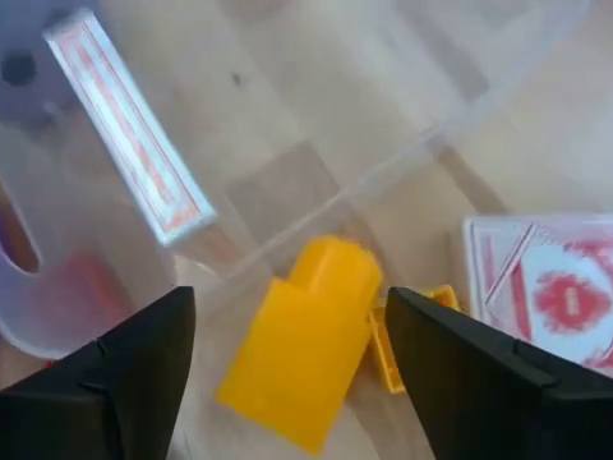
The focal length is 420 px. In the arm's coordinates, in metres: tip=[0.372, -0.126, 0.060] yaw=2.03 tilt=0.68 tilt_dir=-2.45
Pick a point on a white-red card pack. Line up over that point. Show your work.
White-red card pack: at (566, 270)
Where the gripper would land: (299, 310)
Offset right in the picture ≈ 0.093 m
Offset up in the picture ≈ 0.017 m
Picture right, in the arm's axes = (cos(yaw), sin(yaw)) = (cos(2.03), sin(2.03)) = (-0.443, 0.896)
Picture up, in the arm's axes = (-sin(yaw), cos(yaw)) = (-0.896, -0.443)
Move = offset right × picture right + offset up × picture up = 0.093 × (-0.443, 0.896) + 0.017 × (-0.896, -0.443) = (-0.056, 0.076) m
New position = tip + move = (0.372, -0.126) + (-0.056, 0.076) = (0.316, -0.050) m
Distance to move = √((-0.056)² + 0.076²) = 0.094 m
Already lined up (within 0.02 m)? 0.094 ≥ 0.02, so no
